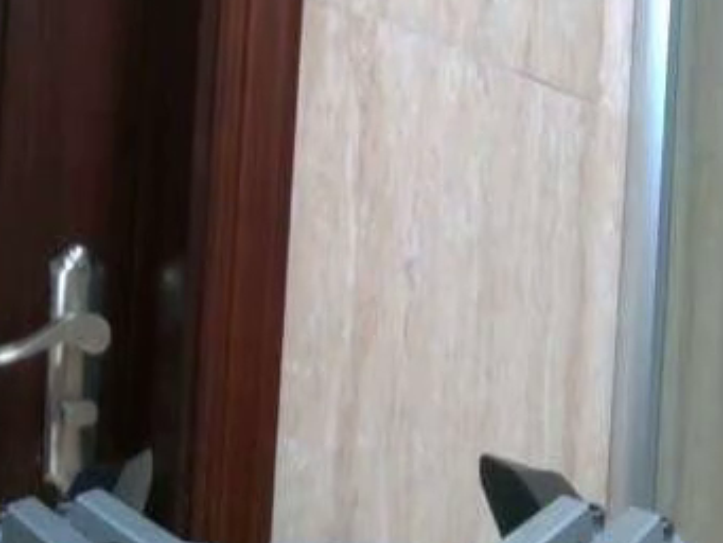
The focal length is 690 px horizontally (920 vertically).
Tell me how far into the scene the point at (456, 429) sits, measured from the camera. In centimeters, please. Roughly 67.4 centimeters.
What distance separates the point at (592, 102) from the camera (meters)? Roughly 0.802 meters.
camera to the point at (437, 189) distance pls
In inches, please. Roughly 25.4 inches.
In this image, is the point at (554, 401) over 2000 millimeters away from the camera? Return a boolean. False
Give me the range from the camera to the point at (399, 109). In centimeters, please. Roughly 61.2 centimeters.
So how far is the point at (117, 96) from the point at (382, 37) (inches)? Roughly 9.0 inches.
